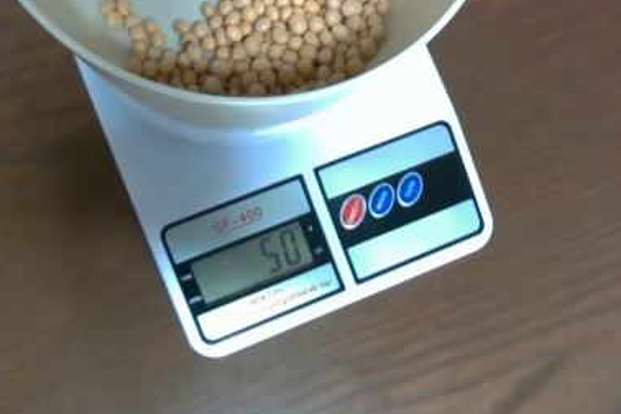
Prompt: Is the display too wide for the jaws at an opening of 50 millimetres?
(A) No
(B) Yes
Response: (A)

Prompt: In the wrist camera's frame, what's the left/right, up/down and forward/back translation from the white kitchen scale seen at (299, 216) to the display seen at (255, 262)?
(A) left 20 millimetres, then down 21 millimetres, then back 2 millimetres
(B) left 20 millimetres, then up 21 millimetres, then back 2 millimetres
Response: (A)

